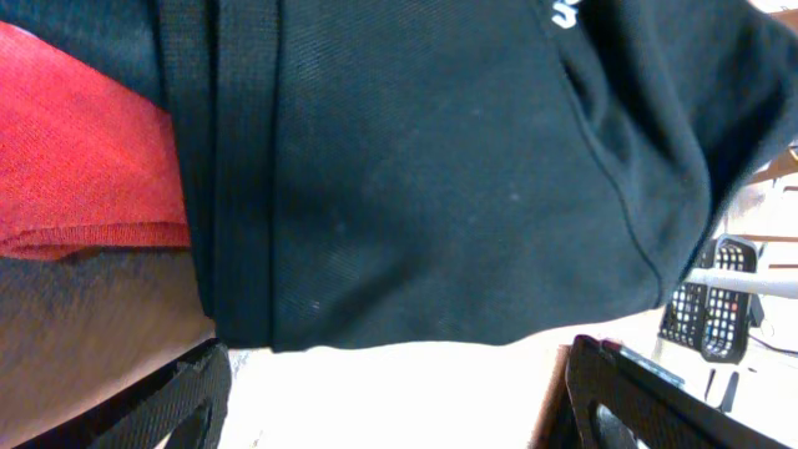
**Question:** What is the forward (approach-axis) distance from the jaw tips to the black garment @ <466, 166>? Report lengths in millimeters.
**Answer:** 37

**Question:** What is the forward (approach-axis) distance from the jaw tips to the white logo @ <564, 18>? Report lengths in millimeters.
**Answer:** 70

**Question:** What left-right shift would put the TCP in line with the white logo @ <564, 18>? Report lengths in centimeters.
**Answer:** 5.3 to the right

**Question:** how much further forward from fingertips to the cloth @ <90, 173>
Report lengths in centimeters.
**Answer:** 1.1

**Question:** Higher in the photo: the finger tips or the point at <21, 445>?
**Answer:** the finger tips

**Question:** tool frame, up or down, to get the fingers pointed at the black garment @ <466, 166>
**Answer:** up

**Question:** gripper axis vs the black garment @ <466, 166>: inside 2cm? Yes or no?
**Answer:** no

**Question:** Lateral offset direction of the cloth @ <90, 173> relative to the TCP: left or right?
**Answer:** left

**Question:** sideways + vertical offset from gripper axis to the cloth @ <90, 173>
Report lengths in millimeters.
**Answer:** 66 to the left and 44 up

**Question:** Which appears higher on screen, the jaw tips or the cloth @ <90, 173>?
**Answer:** the cloth @ <90, 173>

